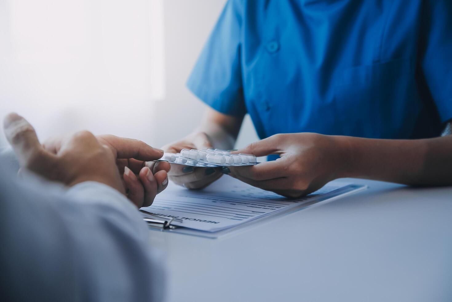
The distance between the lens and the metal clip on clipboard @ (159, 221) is 0.579 m.
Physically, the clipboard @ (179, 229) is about 0.258 m in length.
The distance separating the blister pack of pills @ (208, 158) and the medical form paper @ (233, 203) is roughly 0.081 m.
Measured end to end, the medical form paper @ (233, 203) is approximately 0.309 m.
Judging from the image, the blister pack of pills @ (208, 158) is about 0.129 m long.
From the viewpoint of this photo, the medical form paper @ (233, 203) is 0.683 m away.
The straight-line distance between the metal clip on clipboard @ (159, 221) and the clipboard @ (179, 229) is 0.031 m.
